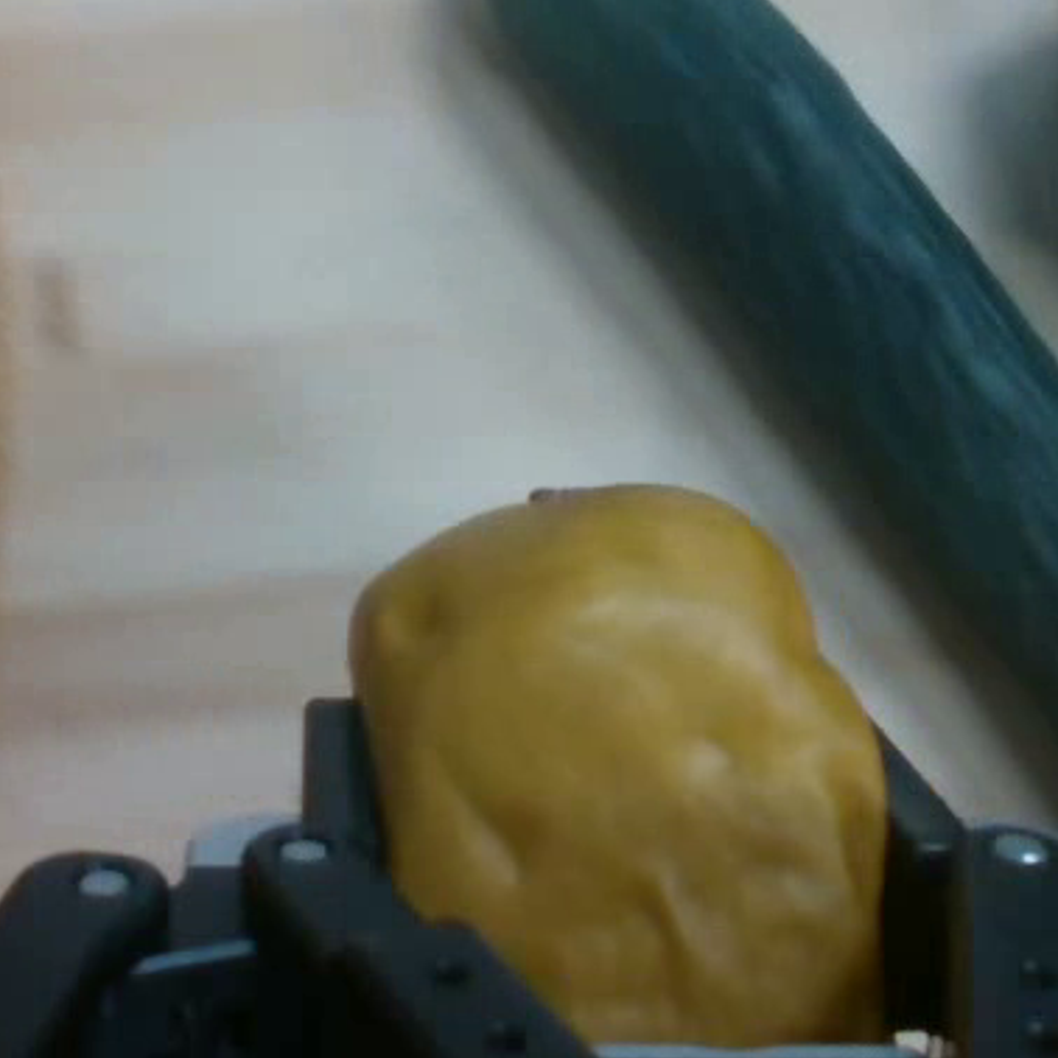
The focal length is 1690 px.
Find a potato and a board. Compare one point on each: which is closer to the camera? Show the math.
Potato: pixel (625, 759), depth: about 14.2 cm
Board: pixel (247, 370), depth: about 32.1 cm
Compare the depths: 14.2 < 32.1
Closer to the camera: potato
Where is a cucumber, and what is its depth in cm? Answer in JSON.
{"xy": [863, 345], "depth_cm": 29.4}
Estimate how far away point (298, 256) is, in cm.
32.8
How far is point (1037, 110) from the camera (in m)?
0.33
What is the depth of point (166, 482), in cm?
31.5
